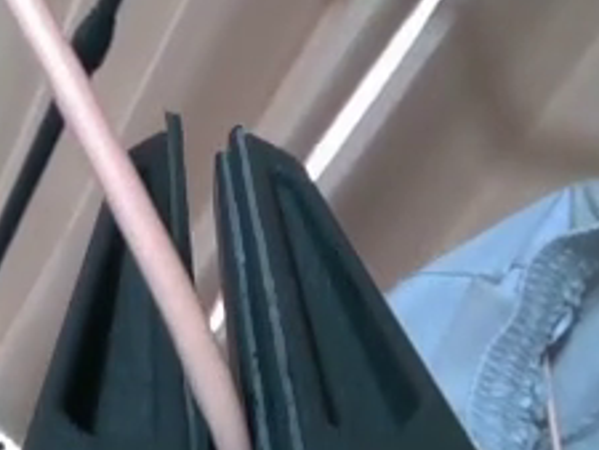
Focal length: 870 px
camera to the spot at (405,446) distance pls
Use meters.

0.083

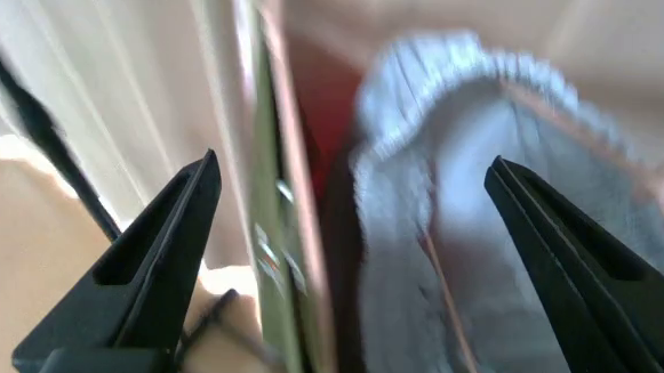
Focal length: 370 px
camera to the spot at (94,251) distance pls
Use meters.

1.181

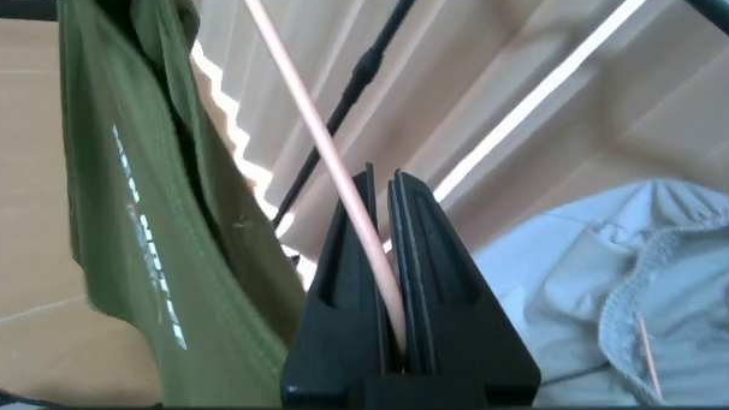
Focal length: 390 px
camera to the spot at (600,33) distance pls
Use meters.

0.493

